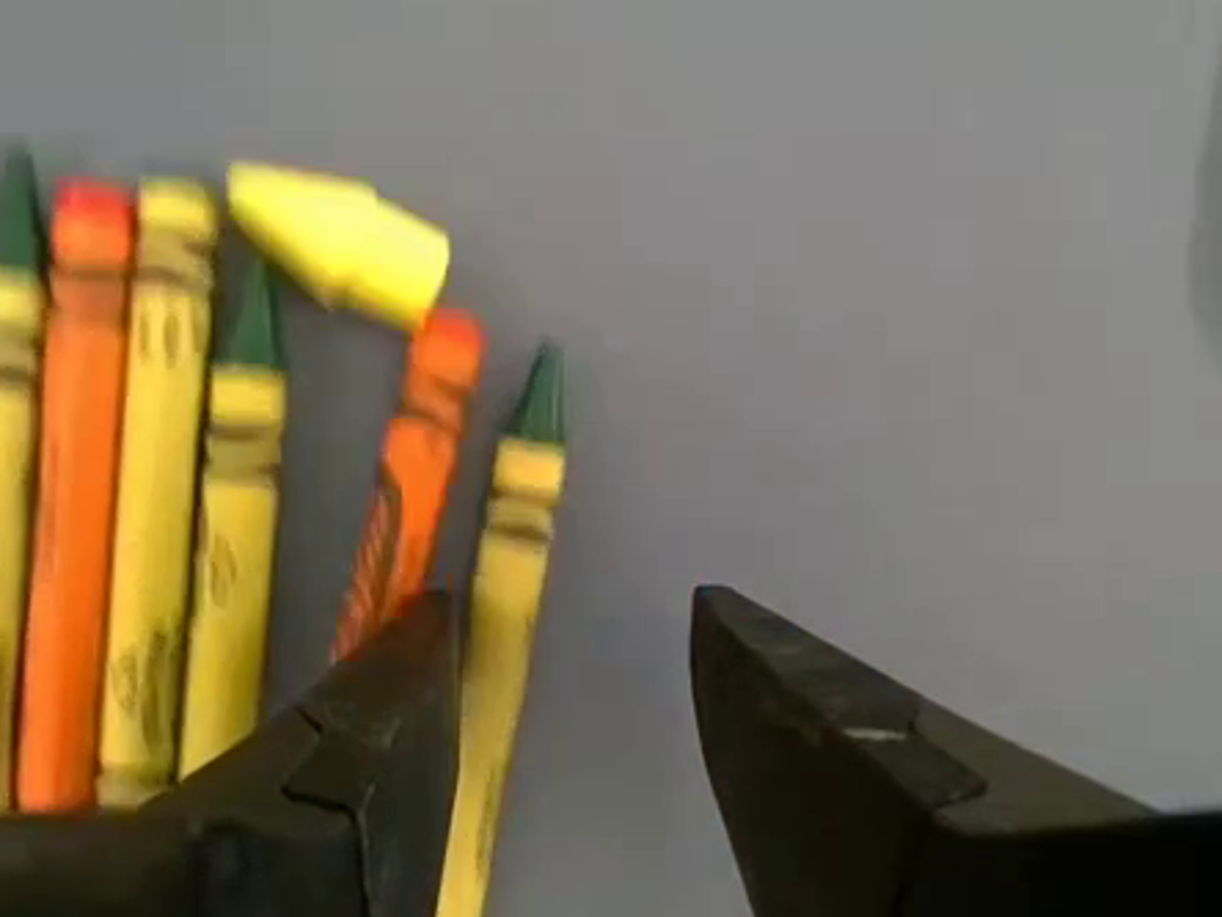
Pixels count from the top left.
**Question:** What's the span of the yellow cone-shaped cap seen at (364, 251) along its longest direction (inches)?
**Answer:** 1.0 inches, roughly.

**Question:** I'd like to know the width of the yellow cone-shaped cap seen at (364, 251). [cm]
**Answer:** Looks like 1.4 centimeters.

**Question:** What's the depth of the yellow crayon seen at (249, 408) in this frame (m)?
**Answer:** Roughly 0.102 meters.

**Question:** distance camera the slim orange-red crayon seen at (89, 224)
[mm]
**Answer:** About 97 millimeters.

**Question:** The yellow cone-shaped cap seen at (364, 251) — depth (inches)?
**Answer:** Somewhere near 4.0 inches.

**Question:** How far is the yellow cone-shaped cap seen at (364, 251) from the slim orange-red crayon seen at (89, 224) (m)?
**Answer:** My estimate is 0.030 meters.

